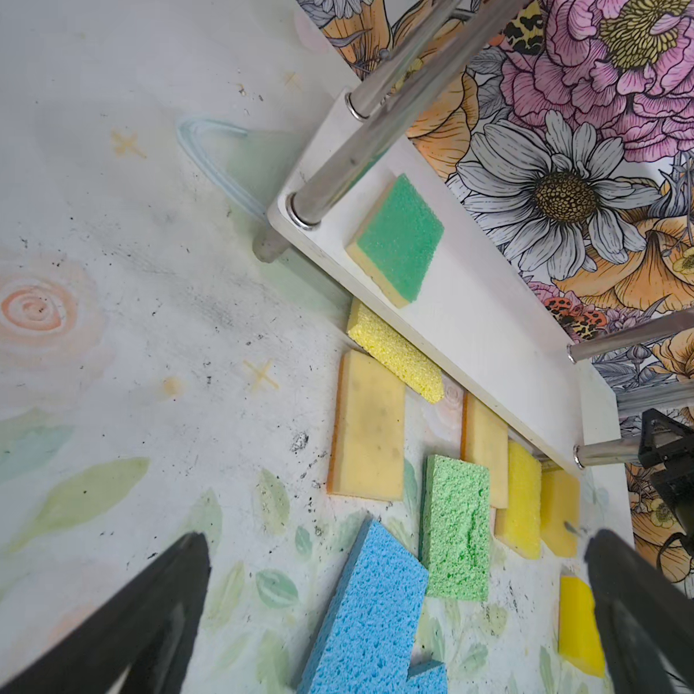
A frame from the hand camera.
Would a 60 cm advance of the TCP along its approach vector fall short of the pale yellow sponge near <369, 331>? No.
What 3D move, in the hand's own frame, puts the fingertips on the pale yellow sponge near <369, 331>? Move 2.4 cm to the left, 7.0 cm down and 26.0 cm forward.
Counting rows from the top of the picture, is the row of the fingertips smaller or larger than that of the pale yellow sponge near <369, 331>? The row number is larger for the fingertips.
